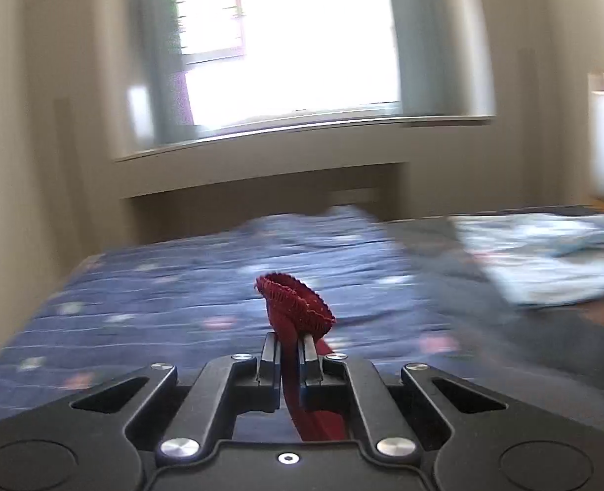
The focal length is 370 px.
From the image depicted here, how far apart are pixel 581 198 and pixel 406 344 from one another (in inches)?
69.37

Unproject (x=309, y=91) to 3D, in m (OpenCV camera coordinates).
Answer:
(0.046, -0.870, 1.948)

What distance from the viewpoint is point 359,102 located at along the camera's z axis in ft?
6.48

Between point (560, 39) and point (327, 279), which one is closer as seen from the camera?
point (327, 279)

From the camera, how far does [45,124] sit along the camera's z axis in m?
1.48

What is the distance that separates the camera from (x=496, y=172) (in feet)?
5.38

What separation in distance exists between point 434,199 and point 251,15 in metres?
1.46

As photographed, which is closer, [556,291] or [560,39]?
[556,291]

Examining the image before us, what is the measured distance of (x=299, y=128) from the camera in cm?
157.3

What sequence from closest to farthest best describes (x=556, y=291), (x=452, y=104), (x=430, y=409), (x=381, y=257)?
(x=430, y=409) → (x=556, y=291) → (x=381, y=257) → (x=452, y=104)

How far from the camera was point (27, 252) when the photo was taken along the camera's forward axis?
1495 millimetres

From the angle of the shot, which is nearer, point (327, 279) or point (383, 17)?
point (327, 279)

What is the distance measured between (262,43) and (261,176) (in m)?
0.87

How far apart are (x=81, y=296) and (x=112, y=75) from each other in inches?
49.79

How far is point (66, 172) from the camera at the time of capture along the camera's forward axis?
156.9 centimetres

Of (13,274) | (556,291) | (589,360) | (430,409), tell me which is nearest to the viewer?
(430,409)

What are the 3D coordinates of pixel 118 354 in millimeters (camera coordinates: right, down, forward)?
(-339, 201, 598)

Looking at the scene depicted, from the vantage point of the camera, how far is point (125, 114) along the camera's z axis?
1.70m

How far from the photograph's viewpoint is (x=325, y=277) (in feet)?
2.54

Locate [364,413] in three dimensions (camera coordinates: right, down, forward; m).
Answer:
(0.013, 0.034, 0.068)

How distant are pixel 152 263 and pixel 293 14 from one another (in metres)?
1.65

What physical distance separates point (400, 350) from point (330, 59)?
1838 mm

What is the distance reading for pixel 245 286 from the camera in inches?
32.12
